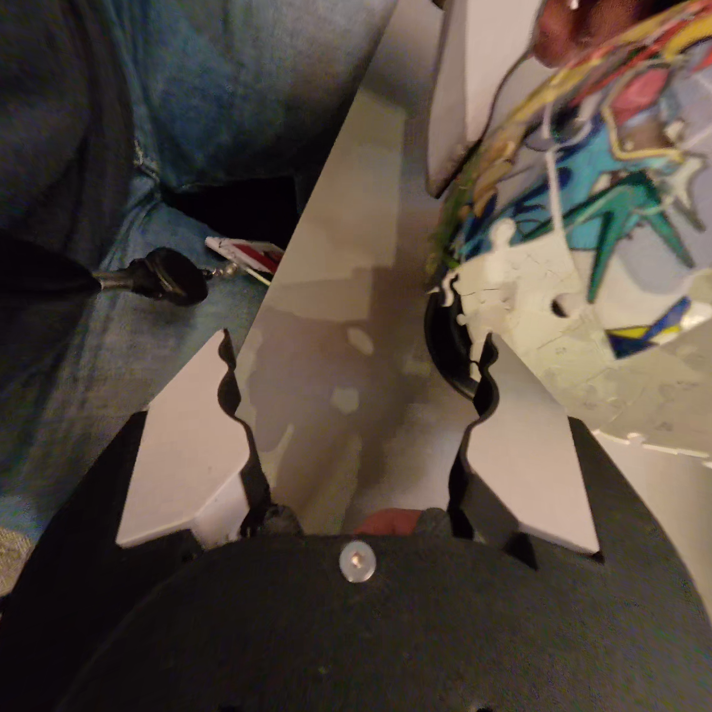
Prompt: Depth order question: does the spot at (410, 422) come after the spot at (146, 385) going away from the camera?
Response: no

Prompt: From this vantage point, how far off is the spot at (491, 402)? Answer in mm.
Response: 93

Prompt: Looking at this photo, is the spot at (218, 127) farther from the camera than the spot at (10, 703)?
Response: yes

